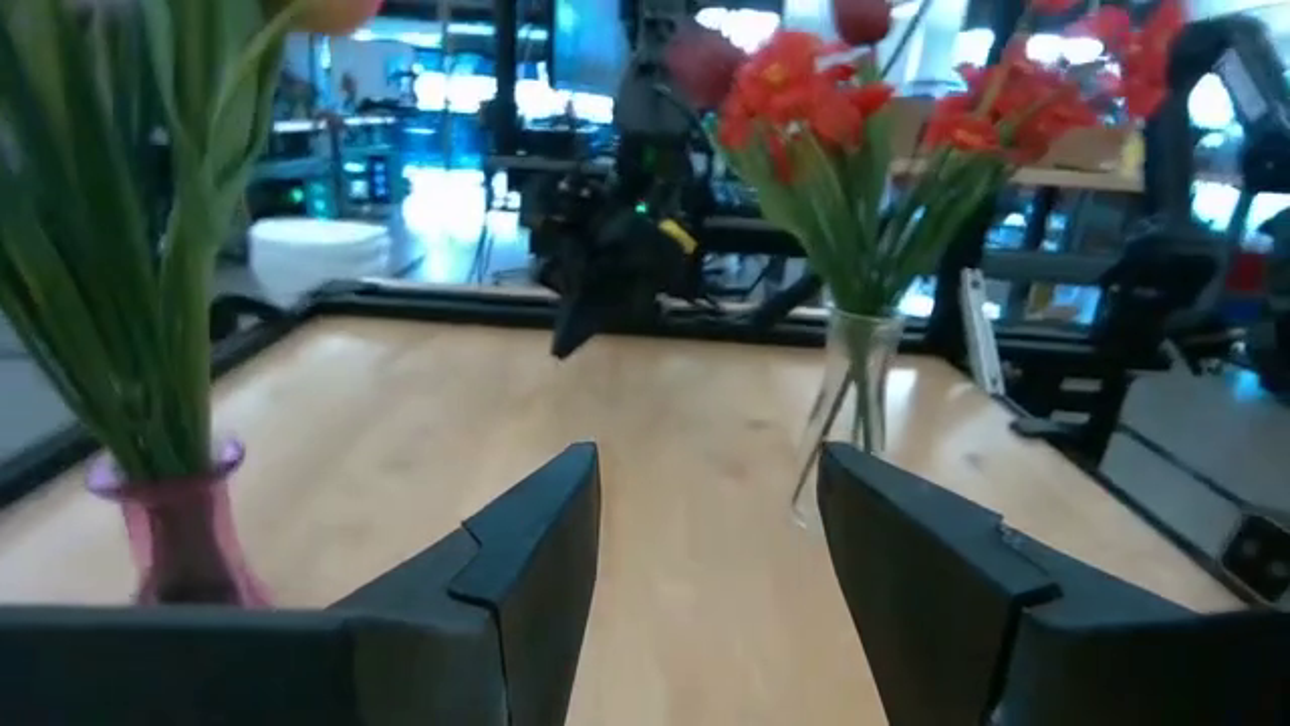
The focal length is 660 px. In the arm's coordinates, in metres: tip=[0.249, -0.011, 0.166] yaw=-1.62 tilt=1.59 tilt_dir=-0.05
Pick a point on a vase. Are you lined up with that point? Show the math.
Vase: at (861, 343)
Going straight down, the gripper lands: below the picture
Error right in the picture ≈ 0.115 m
Error up in the picture ≈ 0.269 m
Picture right, in the arm's axes = (cos(yaw), sin(yaw)) = (cos(-1.62), sin(-1.62)) = (-0.049, -0.999)
Picture up, in the arm's axes = (-sin(yaw), cos(yaw)) = (0.999, -0.049)
Move = error right * picture right + error up * picture up = 0.115 * (-0.049, -0.999) + 0.269 * (0.999, -0.049) = (0.263, -0.128) m
New position = tip + move = (0.249, -0.011) + (0.263, -0.128) = (0.512, -0.139) m
Distance to move = sqrt(0.263^2 + (-0.128)^2) = 0.292 m
Lined up (within 0.02 m)? 0.292 >= 0.02, so no
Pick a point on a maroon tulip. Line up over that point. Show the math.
Maroon tulip: at (706, 59)
Going straight down, the gripper lands: below the picture
Error right in the picture ≈ 0.012 m
Error up in the picture ≈ 0.288 m
Picture right, in the arm's axes = (cos(yaw), sin(yaw)) = (cos(-1.62), sin(-1.62)) = (-0.049, -0.999)
Picture up, in the arm's axes = (-sin(yaw), cos(yaw)) = (0.999, -0.049)
Move = error right * picture right + error up * picture up = 0.012 * (-0.049, -0.999) + 0.288 * (0.999, -0.049) = (0.287, -0.026) m
New position = tip + move = (0.249, -0.011) + (0.287, -0.026) = (0.536, -0.037) m
Distance to move = sqrt(0.287^2 + (-0.026)^2) = 0.288 m
Lined up before moving (within 0.02 m)? 0.288 >= 0.02, so no
